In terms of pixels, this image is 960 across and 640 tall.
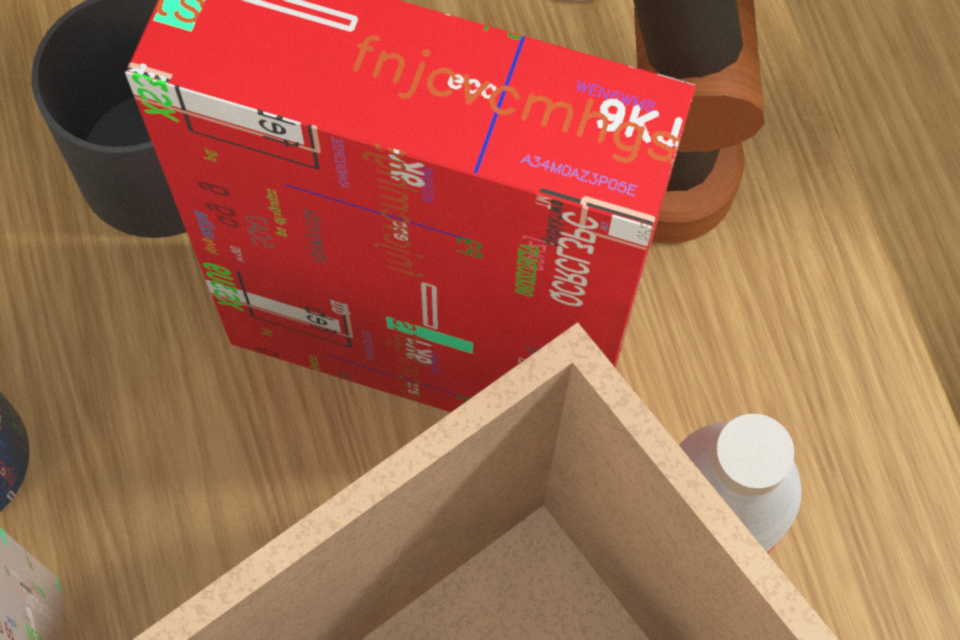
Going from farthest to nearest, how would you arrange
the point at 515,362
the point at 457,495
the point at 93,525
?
1. the point at 93,525
2. the point at 515,362
3. the point at 457,495

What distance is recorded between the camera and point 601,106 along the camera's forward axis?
56.9cm

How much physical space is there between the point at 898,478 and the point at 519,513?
0.195 metres

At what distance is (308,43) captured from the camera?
57.7 centimetres

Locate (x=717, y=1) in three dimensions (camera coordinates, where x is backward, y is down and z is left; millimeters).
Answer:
(-674, -132, -98)

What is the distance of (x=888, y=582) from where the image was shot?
800 millimetres

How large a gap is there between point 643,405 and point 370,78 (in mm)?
155

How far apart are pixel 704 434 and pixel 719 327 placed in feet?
0.569

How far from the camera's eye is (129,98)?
88.3cm

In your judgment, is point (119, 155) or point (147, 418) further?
point (147, 418)

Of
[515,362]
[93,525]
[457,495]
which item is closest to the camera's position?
[457,495]

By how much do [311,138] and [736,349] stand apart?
338mm

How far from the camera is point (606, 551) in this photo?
0.749 m

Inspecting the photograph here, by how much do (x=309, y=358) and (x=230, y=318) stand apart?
4.6 centimetres

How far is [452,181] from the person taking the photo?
57.0 centimetres

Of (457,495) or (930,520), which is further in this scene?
(930,520)

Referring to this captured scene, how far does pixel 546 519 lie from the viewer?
2.643 feet

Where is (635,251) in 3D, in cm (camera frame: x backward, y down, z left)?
(-57.6, -2.4, -5.5)

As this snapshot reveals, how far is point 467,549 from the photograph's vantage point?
77.2 centimetres

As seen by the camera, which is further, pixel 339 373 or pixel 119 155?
pixel 339 373

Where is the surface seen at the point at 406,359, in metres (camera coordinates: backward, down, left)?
(-0.770, 0.019, 0.035)

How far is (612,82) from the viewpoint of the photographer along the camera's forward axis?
57.3 cm

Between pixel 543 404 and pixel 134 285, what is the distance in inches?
11.98
